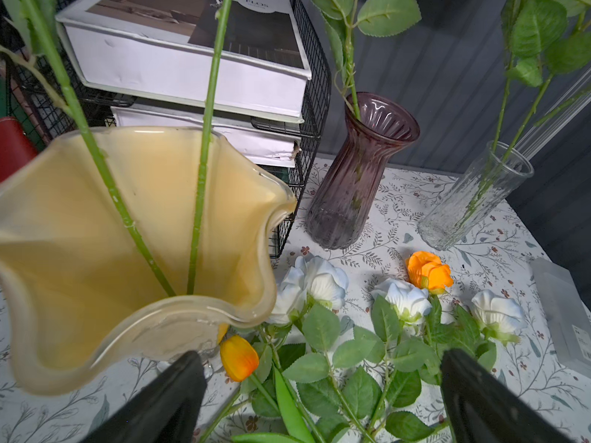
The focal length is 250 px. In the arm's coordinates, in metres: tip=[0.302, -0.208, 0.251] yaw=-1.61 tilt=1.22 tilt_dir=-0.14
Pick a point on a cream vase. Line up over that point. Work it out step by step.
Cream vase: at (62, 249)
Going straight down, the gripper lands at: (261, 426)
Offset right in the image ≈ -0.133 m
Offset up in the image ≈ 0.052 m
Image right, in the arm's axes = (cos(yaw), sin(yaw)) = (cos(-1.61), sin(-1.61)) = (-0.039, -0.999)
Image up, in the arm's axes = (-sin(yaw), cos(yaw)) = (0.999, -0.039)
Move = offset right * image right + offset up * image up = -0.133 * (-0.039, -0.999) + 0.052 * (0.999, -0.039) = (0.057, 0.131) m
New position = tip + move = (0.302, -0.208) + (0.057, 0.131) = (0.359, -0.077) m
Length of the move = sqrt(0.057^2 + 0.131^2) = 0.143 m
Lined up to begin with (within 0.02 m)? 0.143 >= 0.02, so no
